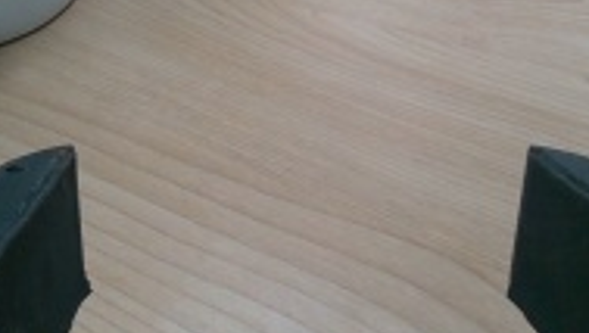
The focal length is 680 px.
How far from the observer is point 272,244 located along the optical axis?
221 mm

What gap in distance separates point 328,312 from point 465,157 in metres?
0.076

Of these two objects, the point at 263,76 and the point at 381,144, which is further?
the point at 263,76

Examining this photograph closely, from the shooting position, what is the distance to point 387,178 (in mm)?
236

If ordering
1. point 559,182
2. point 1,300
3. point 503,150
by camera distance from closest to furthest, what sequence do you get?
point 1,300
point 559,182
point 503,150

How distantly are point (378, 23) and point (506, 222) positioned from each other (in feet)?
0.380

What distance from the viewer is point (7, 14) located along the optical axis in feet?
1.006

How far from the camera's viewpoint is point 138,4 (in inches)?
12.96

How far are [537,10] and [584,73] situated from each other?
0.137 ft

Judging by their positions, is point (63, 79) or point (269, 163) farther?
point (63, 79)

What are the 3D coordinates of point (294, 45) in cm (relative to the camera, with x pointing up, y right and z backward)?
(5.2, -0.1, -29.2)

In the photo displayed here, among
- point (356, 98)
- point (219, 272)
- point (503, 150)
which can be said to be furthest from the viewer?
point (356, 98)

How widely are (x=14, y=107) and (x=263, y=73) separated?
0.109 metres

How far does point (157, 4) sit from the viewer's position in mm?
327

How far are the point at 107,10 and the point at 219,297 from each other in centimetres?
18.2

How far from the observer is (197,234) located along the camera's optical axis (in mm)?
227

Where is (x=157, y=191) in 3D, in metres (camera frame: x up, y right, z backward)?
(-0.009, -0.050, -0.243)

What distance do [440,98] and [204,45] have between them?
10.7cm

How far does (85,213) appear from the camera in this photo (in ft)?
0.783

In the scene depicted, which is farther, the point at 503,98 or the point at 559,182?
the point at 503,98

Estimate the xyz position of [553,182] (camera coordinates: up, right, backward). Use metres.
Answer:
(-0.002, 0.035, -0.095)

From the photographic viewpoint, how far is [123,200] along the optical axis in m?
0.241

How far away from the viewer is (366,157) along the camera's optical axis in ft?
0.798
